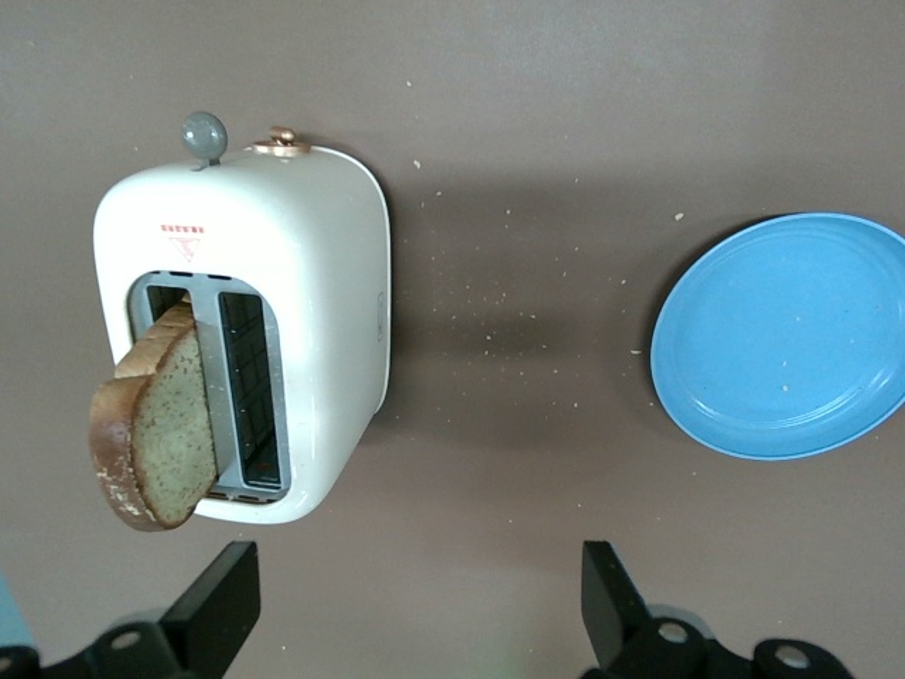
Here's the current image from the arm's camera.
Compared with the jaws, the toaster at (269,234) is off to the left.
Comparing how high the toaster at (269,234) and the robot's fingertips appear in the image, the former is higher.
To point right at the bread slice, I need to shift 0.140 metres to the left and 0.008 metres up.
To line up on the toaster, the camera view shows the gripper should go up.
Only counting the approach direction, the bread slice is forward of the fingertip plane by 0.103 metres.
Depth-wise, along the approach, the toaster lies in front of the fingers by 0.120 metres.
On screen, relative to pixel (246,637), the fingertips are higher.
